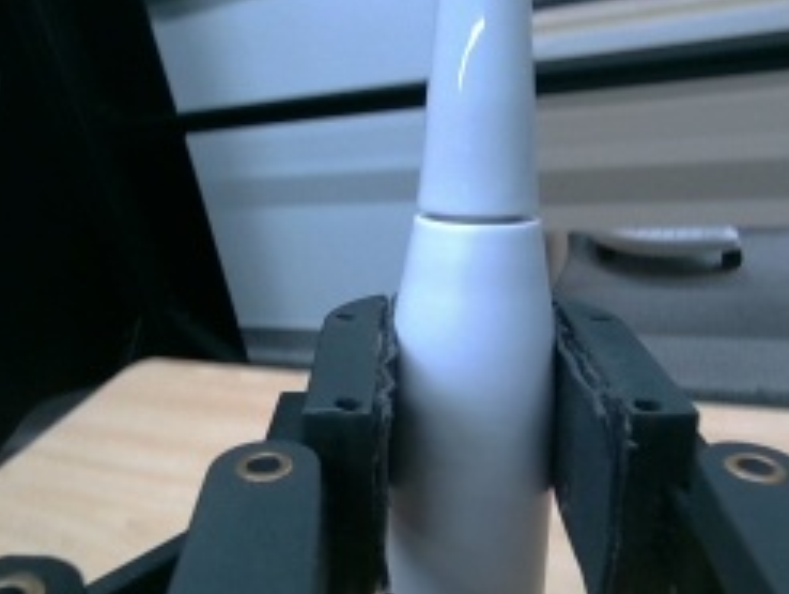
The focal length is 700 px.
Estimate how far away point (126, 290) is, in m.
1.558
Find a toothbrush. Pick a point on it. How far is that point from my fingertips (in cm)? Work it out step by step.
Where the fingertips would meet: pixel (461, 351), depth ≈ 11.2 cm
Toothbrush: pixel (473, 409), depth ≈ 9.2 cm
Forward = object depth - fingertip depth = 9.2 - 11.2 = -2.0 cm
Right of the fingertips ≈ 0.0 cm
Down from the fingertips ≈ 0.6 cm
Straight-line distance = √(forward² + right² + down²) = √((-2.0)² + 0.0² + 0.6²) = 2.1 cm
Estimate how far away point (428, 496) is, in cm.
9.5
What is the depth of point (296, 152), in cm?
152.9
